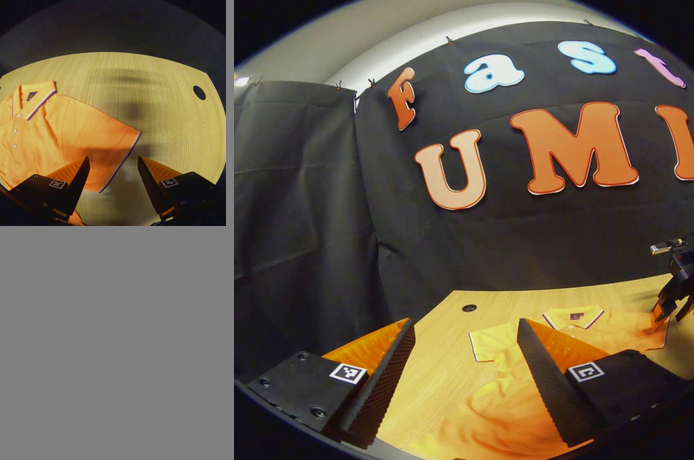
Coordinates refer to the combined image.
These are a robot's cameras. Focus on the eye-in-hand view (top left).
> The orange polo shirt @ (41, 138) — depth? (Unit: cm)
Its depth is about 14.3 centimeters.
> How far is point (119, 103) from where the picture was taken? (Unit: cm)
17.9 centimeters, roughly.
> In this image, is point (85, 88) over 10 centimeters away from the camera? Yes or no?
yes
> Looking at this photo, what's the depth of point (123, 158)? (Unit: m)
About 0.144 meters from the camera.
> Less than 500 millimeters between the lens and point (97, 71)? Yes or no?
yes
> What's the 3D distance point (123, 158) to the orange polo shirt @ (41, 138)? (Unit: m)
Around 0.148 meters, point to point.
